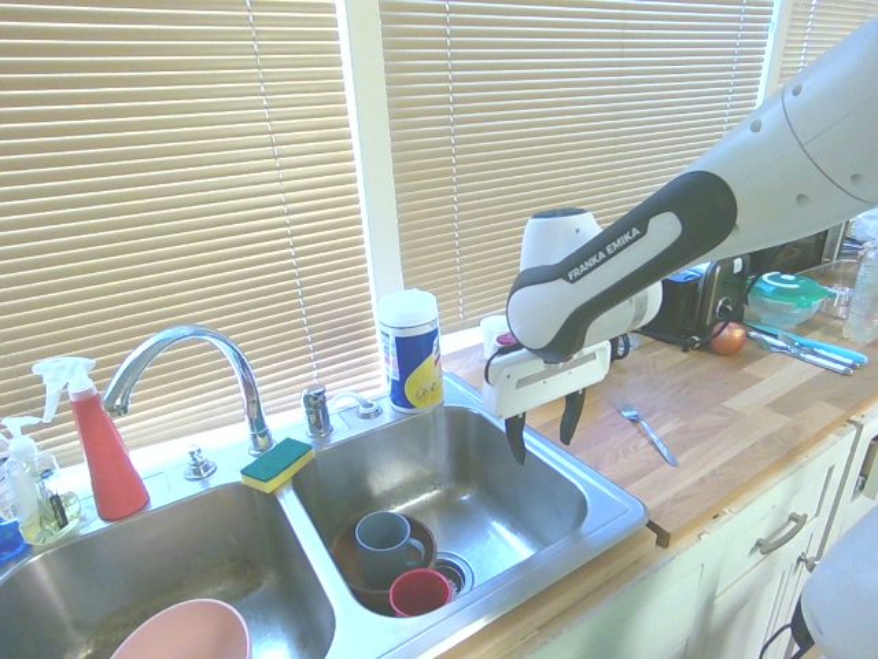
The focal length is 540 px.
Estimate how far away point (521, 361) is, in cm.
67.7
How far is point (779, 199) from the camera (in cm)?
38.3
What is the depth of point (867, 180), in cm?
35.4
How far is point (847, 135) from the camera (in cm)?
34.3
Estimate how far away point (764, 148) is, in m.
0.38
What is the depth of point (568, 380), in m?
0.73
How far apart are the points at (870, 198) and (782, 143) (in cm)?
7.1
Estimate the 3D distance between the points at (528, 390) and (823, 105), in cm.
43.6
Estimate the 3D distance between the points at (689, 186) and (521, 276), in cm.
19.0
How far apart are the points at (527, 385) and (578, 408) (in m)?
0.12
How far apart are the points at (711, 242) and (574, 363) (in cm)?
34.3
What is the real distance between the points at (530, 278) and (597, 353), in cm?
25.5
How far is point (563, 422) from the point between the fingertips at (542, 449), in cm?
5.1
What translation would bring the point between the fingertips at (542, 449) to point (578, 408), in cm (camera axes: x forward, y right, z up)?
-1.0, 5.0, 6.2
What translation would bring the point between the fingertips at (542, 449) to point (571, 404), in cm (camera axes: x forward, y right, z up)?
-1.7, 3.8, 6.9
